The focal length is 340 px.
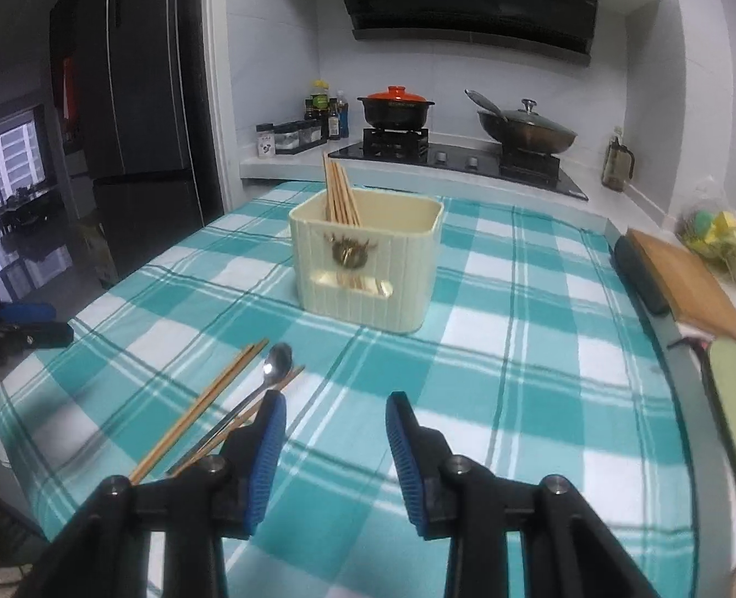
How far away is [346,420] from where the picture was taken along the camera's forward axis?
0.949 feet

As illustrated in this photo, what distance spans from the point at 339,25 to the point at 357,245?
1.30m

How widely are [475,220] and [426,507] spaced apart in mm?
686

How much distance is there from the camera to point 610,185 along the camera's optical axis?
93.5cm

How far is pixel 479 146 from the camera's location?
1.16 metres

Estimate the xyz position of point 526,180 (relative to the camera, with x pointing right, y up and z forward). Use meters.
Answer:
(0.437, 0.323, 0.812)

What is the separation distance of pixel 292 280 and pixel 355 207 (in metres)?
0.14

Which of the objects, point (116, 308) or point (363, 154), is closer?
point (116, 308)

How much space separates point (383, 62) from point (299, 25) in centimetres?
36.7

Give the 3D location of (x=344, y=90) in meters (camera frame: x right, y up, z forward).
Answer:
(-0.079, 0.875, 1.223)

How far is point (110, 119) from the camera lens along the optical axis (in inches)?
36.35

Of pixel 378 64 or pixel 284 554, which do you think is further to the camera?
pixel 378 64

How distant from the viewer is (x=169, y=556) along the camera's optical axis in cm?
4.0

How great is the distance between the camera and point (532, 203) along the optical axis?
706 millimetres

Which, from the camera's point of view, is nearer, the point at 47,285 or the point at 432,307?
the point at 432,307

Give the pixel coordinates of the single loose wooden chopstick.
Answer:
(281, 385)

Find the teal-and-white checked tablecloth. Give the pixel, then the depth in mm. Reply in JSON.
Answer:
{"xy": [532, 369], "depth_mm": 342}

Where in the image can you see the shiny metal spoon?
(252, 396)

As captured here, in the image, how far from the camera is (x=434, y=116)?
3.874ft

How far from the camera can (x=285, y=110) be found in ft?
3.47
